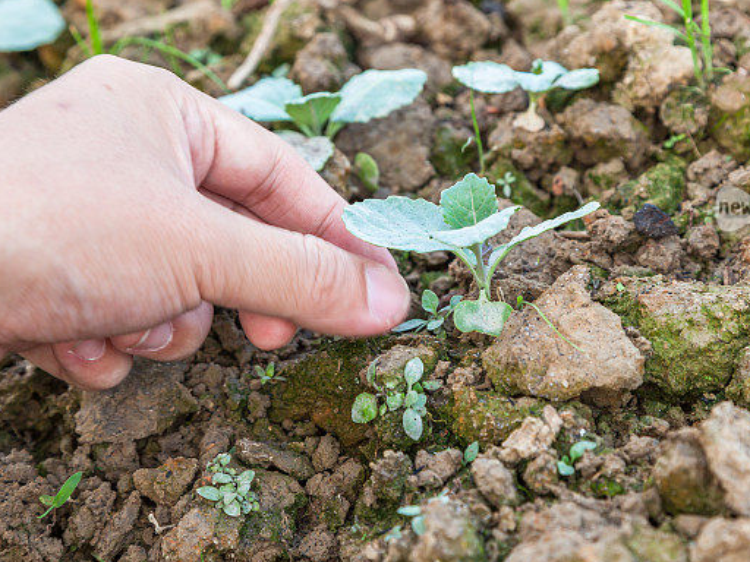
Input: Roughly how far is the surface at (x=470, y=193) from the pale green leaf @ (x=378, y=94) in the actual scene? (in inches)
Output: 3.5in or so.
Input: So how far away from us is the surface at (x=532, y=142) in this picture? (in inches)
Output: Looks like 16.1in.
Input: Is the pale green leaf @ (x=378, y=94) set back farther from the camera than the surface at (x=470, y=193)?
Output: Yes.
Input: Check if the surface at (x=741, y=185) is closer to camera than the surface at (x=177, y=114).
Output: No.
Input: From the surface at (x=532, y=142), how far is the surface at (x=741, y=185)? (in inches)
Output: Approximately 3.1in.
